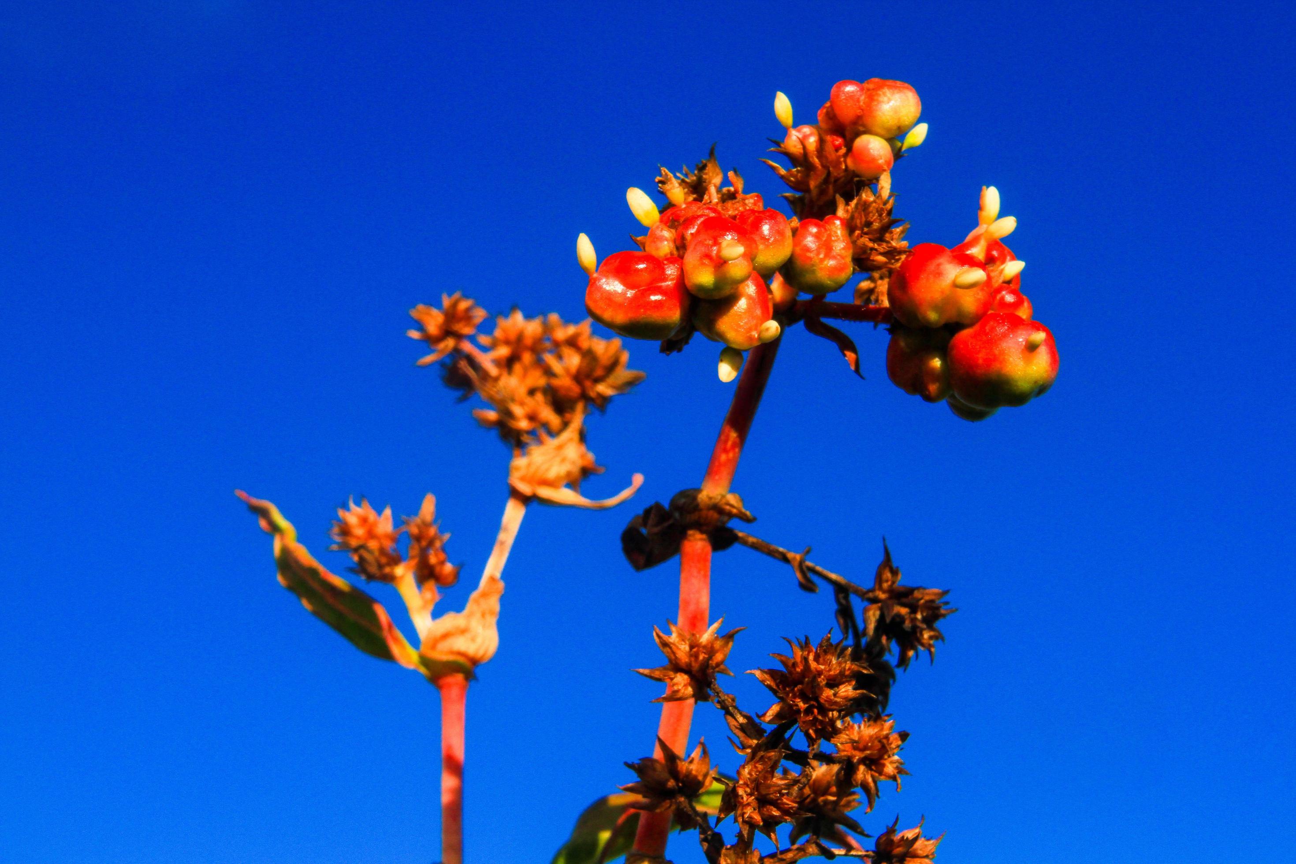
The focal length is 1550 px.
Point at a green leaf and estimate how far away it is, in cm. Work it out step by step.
Pixel: (332, 594)
Edge pixels: (239, 496), (425, 672)
Size in the image = sqrt((425 - 239)^2 + (672 - 496)^2) = 256 px
Real size ≈ 2.0 cm
Distance = focal length * real size / size in the image = 1550 * 2.0 / 256 = 12.1 cm
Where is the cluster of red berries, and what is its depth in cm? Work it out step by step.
Pixel: (822, 253)
Edge pixels: (581, 237), (1051, 334)
Size in the image = sqrt((1051 - 581)^2 + (334 - 237)^2) = 480 px
Real size ≈ 3.2 cm
Distance = focal length * real size / size in the image = 1550 * 3.2 / 480 = 10.3 cm
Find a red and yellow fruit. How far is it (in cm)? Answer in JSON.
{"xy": [1002, 362], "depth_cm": 9.8}
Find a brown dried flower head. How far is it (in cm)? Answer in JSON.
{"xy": [903, 614], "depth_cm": 11.0}
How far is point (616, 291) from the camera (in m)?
0.099
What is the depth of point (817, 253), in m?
0.102
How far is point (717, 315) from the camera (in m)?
0.101
